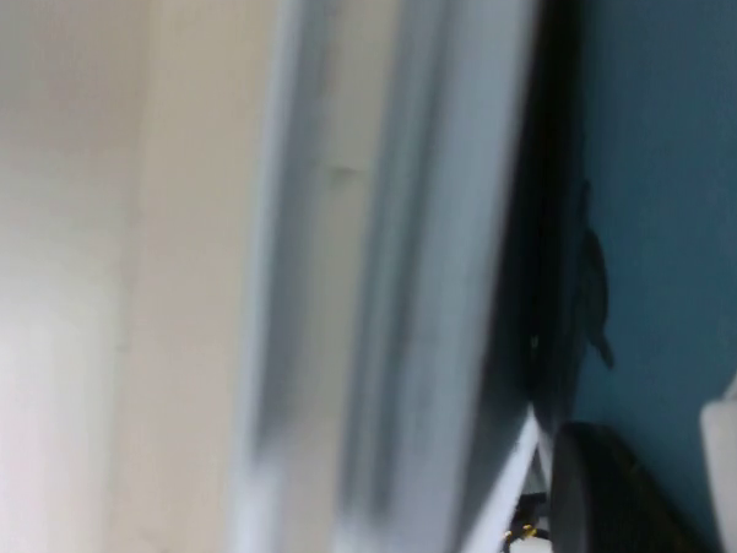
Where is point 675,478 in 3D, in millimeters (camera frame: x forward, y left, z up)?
(88, -36, -24)

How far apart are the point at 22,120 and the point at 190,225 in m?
0.039

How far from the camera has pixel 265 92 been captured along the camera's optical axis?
14.6cm

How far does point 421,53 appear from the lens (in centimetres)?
14.2

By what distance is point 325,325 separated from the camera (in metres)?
0.152

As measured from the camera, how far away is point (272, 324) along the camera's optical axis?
0.491ft

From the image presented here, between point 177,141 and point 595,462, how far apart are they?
0.107 metres

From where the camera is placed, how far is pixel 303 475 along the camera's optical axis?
0.510ft

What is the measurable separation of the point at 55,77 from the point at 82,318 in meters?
0.046

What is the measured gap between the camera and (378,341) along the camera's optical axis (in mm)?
150

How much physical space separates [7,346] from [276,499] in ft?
0.201

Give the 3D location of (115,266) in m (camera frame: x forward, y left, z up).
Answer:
(0.156, 0.053, 0.002)

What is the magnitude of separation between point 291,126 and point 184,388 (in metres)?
0.060

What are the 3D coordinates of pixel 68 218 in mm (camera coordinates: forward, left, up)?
(141, 57, 11)

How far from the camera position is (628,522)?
0.079m

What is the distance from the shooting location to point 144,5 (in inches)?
6.04

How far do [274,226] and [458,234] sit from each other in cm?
3.6

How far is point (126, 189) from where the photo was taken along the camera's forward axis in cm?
15.6
